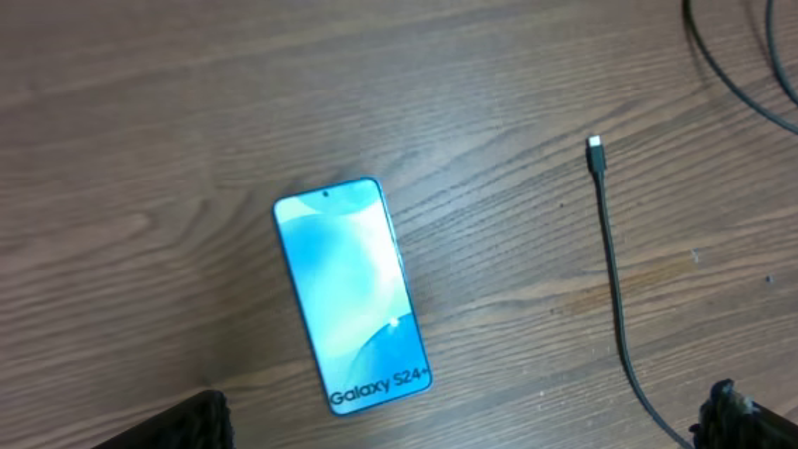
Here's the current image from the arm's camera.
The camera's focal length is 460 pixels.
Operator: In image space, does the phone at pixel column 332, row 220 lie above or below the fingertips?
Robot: Above.
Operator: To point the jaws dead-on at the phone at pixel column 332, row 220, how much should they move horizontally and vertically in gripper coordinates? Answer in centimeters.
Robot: Left by 8.2 cm; down by 4.6 cm.
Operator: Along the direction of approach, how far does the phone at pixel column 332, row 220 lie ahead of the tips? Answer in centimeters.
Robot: 22.2 cm.
